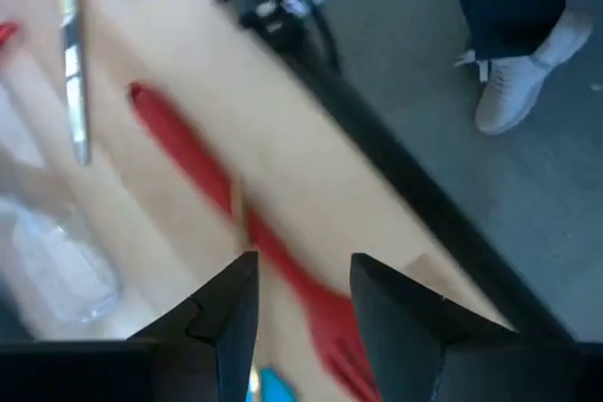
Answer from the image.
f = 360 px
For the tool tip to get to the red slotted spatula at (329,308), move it 23 millimeters to the right, 75 millimeters down and 83 millimeters forward.
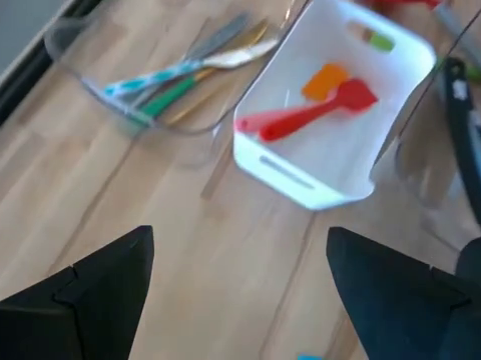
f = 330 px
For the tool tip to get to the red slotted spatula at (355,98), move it 150 millimeters to the right, 21 millimeters up and 280 millimeters forward.
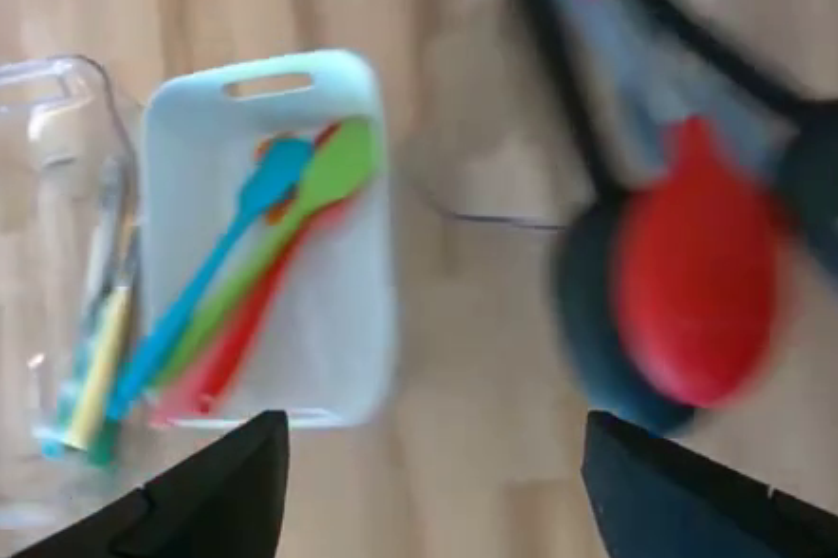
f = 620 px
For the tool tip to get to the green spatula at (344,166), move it 33 millimeters to the left, 22 millimeters up and 283 millimeters forward.
